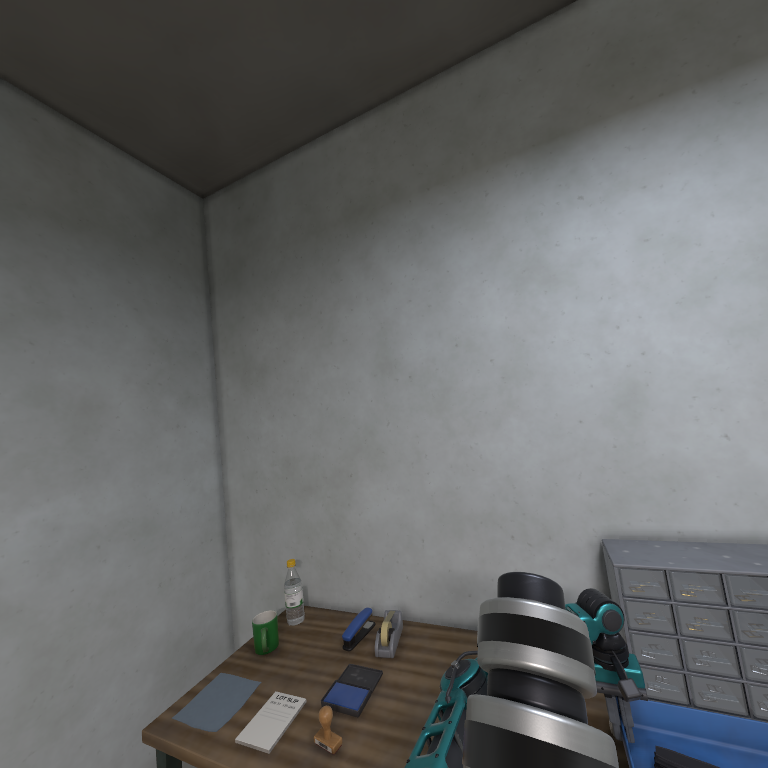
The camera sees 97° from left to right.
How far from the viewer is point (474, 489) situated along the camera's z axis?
3.612 feet

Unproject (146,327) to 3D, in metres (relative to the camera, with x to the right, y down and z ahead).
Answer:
(-0.952, -0.227, 1.354)

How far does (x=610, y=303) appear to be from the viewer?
966 mm

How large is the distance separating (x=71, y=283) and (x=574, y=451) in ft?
5.63

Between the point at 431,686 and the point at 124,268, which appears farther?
the point at 124,268

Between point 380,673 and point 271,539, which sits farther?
point 271,539

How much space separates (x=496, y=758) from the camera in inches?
8.51

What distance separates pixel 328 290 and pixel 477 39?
958mm

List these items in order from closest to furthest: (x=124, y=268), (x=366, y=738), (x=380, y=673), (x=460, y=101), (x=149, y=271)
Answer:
(x=366, y=738) < (x=380, y=673) < (x=460, y=101) < (x=124, y=268) < (x=149, y=271)

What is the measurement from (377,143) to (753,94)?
1.08 m

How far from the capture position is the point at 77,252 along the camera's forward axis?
1176mm

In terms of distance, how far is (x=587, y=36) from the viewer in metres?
1.02

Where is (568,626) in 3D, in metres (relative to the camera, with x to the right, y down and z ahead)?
(0.143, 0.188, 0.261)

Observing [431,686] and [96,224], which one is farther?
[96,224]

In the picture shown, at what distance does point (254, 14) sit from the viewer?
973 millimetres

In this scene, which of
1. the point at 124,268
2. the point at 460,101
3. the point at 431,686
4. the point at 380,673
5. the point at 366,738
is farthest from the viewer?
the point at 124,268

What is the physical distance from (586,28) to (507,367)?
1045 mm

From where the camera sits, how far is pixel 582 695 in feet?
0.82

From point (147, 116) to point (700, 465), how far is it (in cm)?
209.6

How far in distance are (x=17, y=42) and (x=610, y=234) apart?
5.896 ft

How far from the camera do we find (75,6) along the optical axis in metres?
0.91

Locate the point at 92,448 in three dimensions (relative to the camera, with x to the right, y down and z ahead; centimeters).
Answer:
(-97.9, 21.7, 113.4)

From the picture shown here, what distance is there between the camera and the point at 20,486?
96.7 cm
